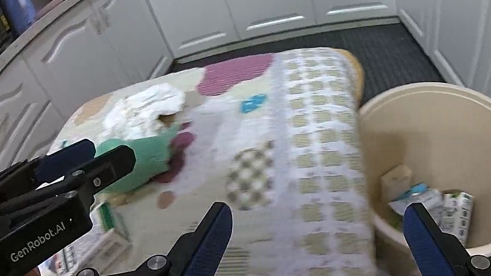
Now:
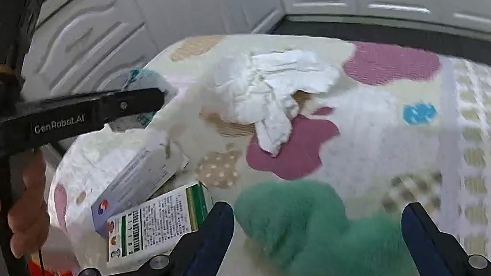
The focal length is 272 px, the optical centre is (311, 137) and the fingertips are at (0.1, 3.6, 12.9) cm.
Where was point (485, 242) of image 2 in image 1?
[314, 179]
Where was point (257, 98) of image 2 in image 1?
[136, 130]
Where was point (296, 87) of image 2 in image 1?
[158, 112]
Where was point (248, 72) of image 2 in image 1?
[125, 112]
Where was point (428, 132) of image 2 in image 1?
[260, 114]
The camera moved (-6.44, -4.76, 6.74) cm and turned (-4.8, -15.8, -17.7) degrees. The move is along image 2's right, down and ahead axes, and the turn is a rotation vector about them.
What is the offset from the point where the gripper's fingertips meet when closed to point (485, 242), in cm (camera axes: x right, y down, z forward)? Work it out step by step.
Same point in image 1: (314, 179)
Lens distortion: too large to triangulate
Depth ≈ 15.0 cm
Right of the camera ≈ 12.0 cm
Down from the camera ≈ 7.2 cm
From the fingertips = (right, down, depth) − fingertips = (12.0, 7.2, 15.0) − (0.1, 3.6, 12.9) = (11.9, 3.6, 2.1) cm
Would closing now pinch that exact spot? no
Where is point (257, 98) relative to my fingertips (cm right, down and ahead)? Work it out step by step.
Same point in image 1: (136, 130)
Lens distortion: too large to triangulate
Depth ≈ 26.8 cm
Right of the camera = (x − centre x) × depth / focal length = (257 − 311) × 26.8 / 272 = -5.3 cm
Down from the camera = (y − centre y) × depth / focal length = (98 − 137) × 26.8 / 272 = -3.8 cm
From the fingertips = (right, down, depth) − fingertips = (-5.3, -3.8, 26.8) − (0.1, 3.6, 12.9) = (-5.4, -7.4, 13.9) cm
Would closing now pinch that exact spot? no
